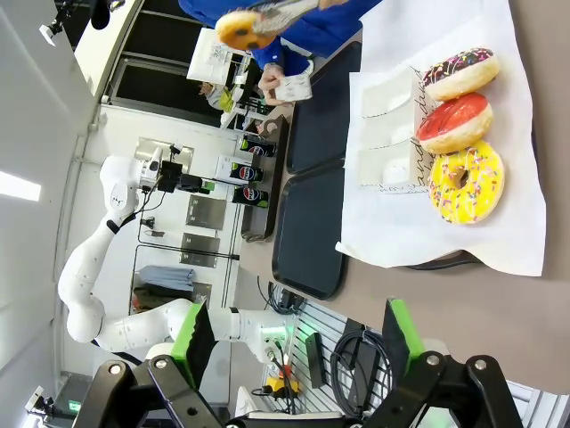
distance camera pixel x=44, y=91
A) 2.325m
B) 1.351m
Answer: A
How far does pixel x=256, y=333 lie from the point of view of this shot?
A) 0.546m
B) 1.013m
Answer: B
Tell me the distance from the viewpoint to pixel x=223, y=330.
A) 0.990m
B) 0.162m
C) 0.296m
D) 0.542m
Answer: A
What's the camera depth reading for pixel x=398, y=294?
A) 0.121m
B) 0.408m
C) 0.222m
Answer: B
Pixel x=220, y=220 or pixel x=282, y=300: which one is nearer the camera?
A) pixel x=282, y=300
B) pixel x=220, y=220
Answer: A
Taking depth into account, what's the distance between pixel x=398, y=294 and pixel x=44, y=91?
A) 0.839m
B) 3.430m
C) 1.697m
Answer: B
Would pixel x=245, y=288 be more than 1.8m from the camera in this shot?
A) No
B) Yes
Answer: B
